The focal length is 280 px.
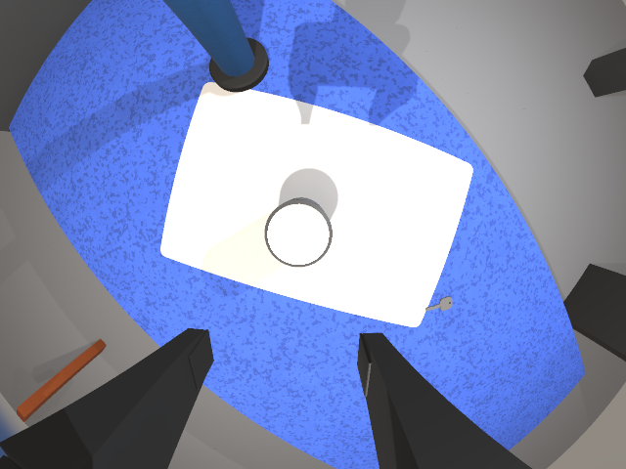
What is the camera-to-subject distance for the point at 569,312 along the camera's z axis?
126.4 centimetres

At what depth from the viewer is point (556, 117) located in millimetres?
1175

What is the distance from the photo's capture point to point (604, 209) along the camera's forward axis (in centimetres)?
126.9

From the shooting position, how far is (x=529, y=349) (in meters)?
0.458

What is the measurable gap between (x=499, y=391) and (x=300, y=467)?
1.771 meters

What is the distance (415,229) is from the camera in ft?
1.348

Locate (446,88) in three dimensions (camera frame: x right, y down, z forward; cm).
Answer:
(66.7, -73.1, 116.3)

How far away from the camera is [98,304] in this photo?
1319 millimetres

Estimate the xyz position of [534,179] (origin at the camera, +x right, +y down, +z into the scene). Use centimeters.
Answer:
(126.8, -31.6, 123.6)

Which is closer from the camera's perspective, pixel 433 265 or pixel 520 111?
pixel 433 265

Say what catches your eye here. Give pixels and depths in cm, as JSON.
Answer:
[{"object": "key", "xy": [442, 304], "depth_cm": 42.8}, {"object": "can", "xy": [298, 233], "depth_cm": 29.8}]

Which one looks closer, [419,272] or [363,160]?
[363,160]

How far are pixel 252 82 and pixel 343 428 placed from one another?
0.642 metres

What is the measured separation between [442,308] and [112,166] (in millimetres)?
614

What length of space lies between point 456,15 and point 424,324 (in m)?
1.646

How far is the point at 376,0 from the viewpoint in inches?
42.55

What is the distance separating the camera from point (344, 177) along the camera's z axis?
39.8cm
